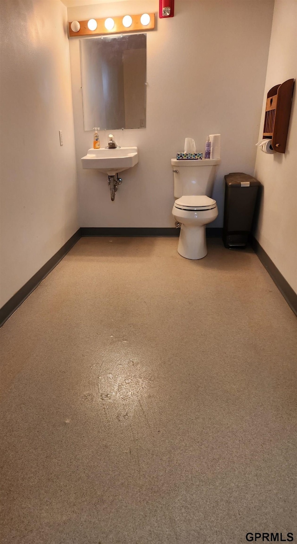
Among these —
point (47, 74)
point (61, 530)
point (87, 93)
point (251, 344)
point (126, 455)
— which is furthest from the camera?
point (87, 93)

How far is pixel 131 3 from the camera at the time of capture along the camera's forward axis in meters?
2.75

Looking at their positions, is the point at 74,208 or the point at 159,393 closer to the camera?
the point at 159,393

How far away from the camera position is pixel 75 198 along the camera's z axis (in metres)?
3.31

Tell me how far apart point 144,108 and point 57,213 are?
1.31 meters

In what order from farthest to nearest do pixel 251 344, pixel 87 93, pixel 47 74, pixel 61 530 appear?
pixel 87 93 > pixel 47 74 > pixel 251 344 > pixel 61 530

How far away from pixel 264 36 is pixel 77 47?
65.3 inches

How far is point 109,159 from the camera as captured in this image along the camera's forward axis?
268 centimetres

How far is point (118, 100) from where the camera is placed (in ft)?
9.84

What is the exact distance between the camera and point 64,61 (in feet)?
9.23

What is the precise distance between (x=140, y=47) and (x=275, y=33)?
1141 mm

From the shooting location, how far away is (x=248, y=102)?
289 cm

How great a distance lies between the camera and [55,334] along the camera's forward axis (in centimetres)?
184

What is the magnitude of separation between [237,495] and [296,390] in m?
0.59

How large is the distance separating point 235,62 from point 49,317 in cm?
267

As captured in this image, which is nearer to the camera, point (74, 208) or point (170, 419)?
point (170, 419)

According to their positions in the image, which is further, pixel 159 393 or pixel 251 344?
pixel 251 344

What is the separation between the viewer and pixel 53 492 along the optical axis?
1029mm

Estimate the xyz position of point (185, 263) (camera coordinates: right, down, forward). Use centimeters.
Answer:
(32, -7, 277)

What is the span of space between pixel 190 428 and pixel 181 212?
5.89 ft

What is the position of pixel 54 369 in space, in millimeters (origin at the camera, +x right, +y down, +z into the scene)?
(-466, 483, 1572)

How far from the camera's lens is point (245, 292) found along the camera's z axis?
2.26 m

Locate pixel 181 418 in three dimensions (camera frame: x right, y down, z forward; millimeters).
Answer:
(134, 599, 1293)
